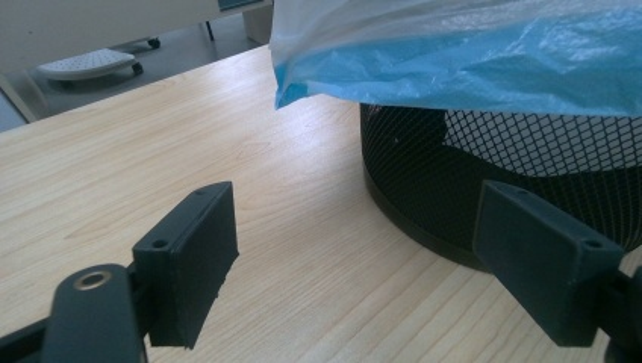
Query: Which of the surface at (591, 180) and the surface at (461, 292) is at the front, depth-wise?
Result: surface at (591, 180)
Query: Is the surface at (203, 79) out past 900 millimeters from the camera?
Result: no
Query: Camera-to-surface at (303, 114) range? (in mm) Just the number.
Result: 312
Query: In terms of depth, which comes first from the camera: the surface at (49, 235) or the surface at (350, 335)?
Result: surface at (350, 335)
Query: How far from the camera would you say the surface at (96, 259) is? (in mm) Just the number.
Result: 203
